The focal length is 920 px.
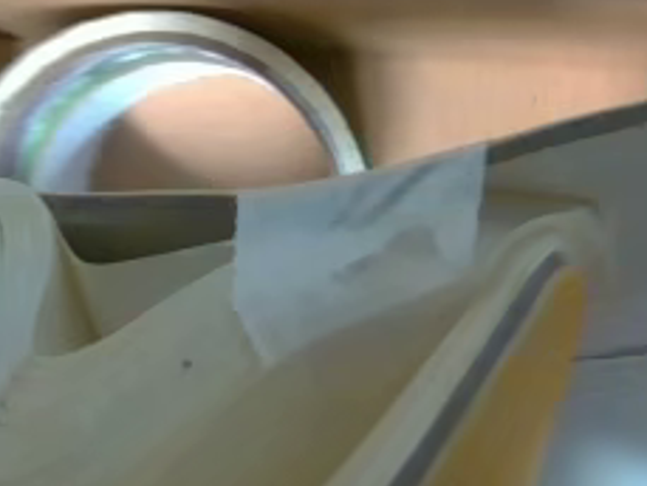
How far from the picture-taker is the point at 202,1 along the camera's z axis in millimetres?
166

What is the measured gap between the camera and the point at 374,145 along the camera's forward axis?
0.850 ft

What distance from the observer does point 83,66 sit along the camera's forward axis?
19.3 cm

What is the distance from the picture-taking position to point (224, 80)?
257 millimetres

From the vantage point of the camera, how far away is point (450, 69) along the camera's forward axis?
0.256 metres

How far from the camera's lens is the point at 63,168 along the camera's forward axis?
0.238 m

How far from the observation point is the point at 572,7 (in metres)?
0.162

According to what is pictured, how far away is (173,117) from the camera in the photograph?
0.259 metres

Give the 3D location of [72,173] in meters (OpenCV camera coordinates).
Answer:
(-0.069, -0.019, 0.246)

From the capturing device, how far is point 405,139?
0.850ft

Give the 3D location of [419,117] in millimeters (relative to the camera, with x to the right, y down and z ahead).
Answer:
(27, -36, 258)
